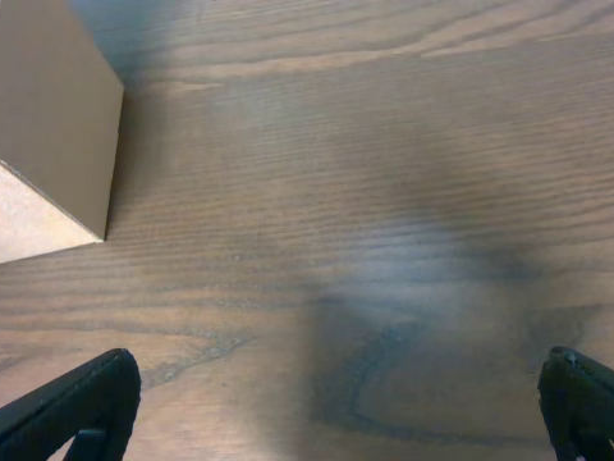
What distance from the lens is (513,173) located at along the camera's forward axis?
0.710 feet

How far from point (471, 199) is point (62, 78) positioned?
23.0 centimetres

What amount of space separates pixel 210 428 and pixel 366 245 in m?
0.110

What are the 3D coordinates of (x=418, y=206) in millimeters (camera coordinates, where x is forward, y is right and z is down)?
(217, 60, -13)

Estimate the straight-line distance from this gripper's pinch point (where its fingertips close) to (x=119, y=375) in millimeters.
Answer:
47

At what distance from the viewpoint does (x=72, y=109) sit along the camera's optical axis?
238 mm

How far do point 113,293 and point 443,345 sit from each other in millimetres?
169

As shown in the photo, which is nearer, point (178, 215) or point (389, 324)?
point (389, 324)

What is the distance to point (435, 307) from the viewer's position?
18.9cm

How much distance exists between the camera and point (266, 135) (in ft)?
0.861

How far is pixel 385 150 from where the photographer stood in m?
0.240

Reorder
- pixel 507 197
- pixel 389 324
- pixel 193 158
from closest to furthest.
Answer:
pixel 389 324 → pixel 507 197 → pixel 193 158

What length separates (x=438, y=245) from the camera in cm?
20.4

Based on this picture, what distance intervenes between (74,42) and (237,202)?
0.447ft

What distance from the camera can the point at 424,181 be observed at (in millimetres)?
224

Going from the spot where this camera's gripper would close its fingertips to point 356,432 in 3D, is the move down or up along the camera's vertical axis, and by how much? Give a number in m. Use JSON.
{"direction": "down", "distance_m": 0.049}

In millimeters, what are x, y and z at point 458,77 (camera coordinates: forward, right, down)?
(259, 98, -98)

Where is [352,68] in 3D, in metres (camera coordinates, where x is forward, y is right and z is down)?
(0.280, 0.031, -0.110)

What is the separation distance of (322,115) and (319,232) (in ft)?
0.278

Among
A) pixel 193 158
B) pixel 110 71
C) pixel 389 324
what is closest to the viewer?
pixel 389 324

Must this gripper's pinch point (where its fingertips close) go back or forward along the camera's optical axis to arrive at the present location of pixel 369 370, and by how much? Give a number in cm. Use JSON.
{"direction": "forward", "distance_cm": 8.6}

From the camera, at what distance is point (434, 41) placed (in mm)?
280

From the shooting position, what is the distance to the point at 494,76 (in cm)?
25.4

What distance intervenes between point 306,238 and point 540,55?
0.194 m

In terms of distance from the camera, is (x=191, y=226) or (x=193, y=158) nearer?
(x=191, y=226)

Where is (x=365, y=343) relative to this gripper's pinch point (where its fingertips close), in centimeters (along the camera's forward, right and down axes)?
(9.2, 2.0, 1.7)

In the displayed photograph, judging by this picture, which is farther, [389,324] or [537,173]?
[537,173]
